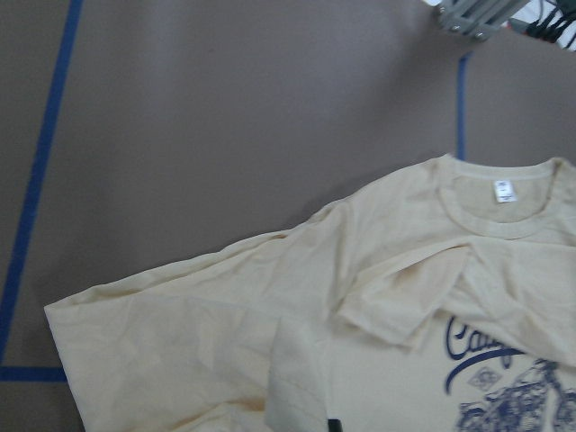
Any idea how far point (31,273) is from point (179,153) (m)? Just the number.
Answer:
0.148
the depth at point (453,58) (m)? Just the number.
Answer:
0.480
From the camera, how far is point (157,318) (m)? Just the number.
Answer:
0.332
What's the range from the camera to point (31,273) (m)? Just the number.
Answer:
0.313
Is it point (138,45) or point (508,169) that's farther from the camera?
Answer:
point (508,169)
What's the camera depth reading for point (179,153) (m)? Just the number.
Answer:
0.365
What distance is there between point (138,45) and point (453,58) (m)? Just the number.
Answer:
0.341
Estimate the distance between the camera and point (292,232). Report lengths in m. Just the number.
Answer:
0.378
